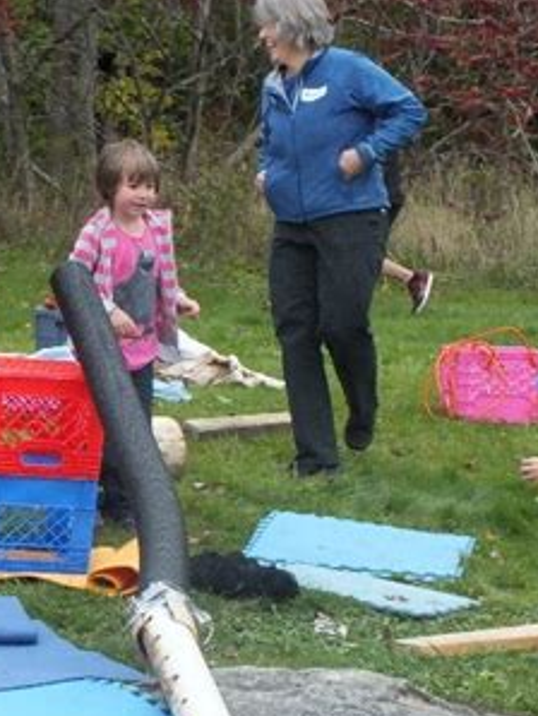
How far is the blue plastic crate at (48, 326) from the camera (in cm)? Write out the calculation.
Opposite edges: (42, 306), (42, 349)
True span ≈ 23.9 cm
Span in pixels = 349 - 306 = 43 px
Focal length ≈ 2170 px
Distance from the camera = focal length × true span / span in pixels = 2170 × 23.9 / 43 = 1206.1 cm
